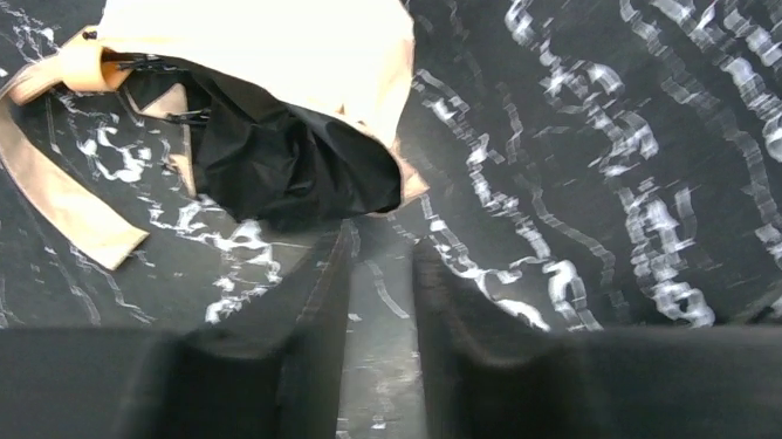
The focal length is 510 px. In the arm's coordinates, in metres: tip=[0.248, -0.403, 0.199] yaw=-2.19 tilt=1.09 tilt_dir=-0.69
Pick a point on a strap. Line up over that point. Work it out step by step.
Strap: pixel (50, 189)
Spot straight below the gripper: (340, 269)
Gap right in the image ≈ -0.175 m
Gap up in the image ≈ 0.044 m
Image right, in the arm's axes = (cos(yaw), sin(yaw)) = (cos(-2.19), sin(-2.19)) = (-0.580, -0.814)
Image up, in the arm's axes = (-sin(yaw), cos(yaw)) = (0.814, -0.580)
Move = gap right * image right + gap up * image up = -0.175 * (-0.580, -0.814) + 0.044 * (0.814, -0.580) = (0.137, 0.117) m
Target = tip + move = (0.248, -0.403) + (0.137, 0.117) = (0.385, -0.286) m
Length of the move = sqrt(0.137^2 + 0.117^2) = 0.180 m
Lined up before the move (within 0.02 m)? 0.180 >= 0.02, so no
